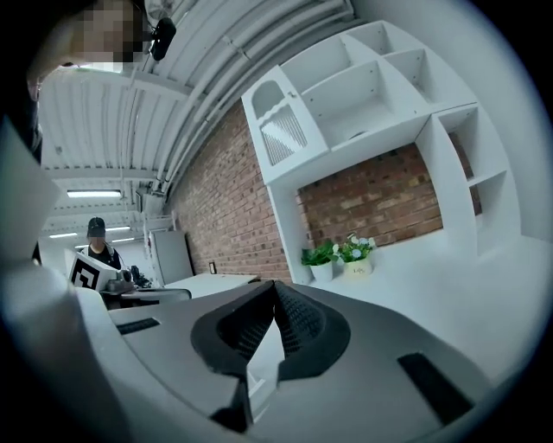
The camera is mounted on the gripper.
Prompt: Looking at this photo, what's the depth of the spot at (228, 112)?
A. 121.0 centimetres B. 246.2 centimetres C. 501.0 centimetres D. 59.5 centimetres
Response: A

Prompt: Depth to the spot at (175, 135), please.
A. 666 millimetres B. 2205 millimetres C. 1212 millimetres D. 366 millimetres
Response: C

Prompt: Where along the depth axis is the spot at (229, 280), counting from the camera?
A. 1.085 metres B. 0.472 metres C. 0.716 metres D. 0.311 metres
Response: A

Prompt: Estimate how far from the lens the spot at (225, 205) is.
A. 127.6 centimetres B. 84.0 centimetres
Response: A

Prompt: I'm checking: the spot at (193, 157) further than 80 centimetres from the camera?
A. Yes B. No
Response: A

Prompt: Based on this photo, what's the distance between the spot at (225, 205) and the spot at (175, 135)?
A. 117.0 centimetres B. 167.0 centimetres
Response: A

